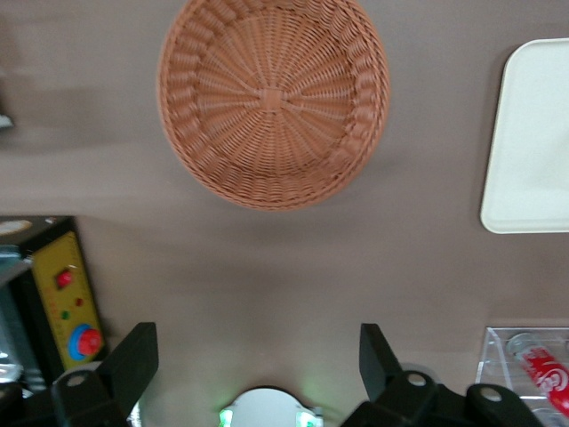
closer one (the spot at (396,152), the spot at (482,347)): spot at (396,152)
measured depth of the spot at (256,66) (inches): 18.1
the spot at (525,253) depth estimate (inches): 21.4
foreground pick, the spot at (538,229) vs the spot at (511,71): spot at (511,71)
the spot at (217,173) range from camera (inches): 19.3
